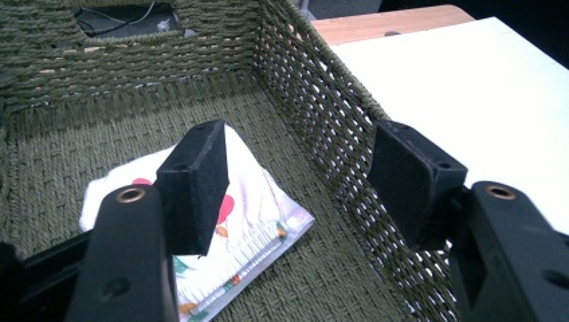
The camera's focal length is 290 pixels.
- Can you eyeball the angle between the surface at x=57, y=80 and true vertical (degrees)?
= 5
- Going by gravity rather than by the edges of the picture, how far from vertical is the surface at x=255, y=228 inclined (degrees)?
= 63
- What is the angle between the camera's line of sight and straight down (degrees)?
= 36
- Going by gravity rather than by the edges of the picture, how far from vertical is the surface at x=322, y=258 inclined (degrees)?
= 89
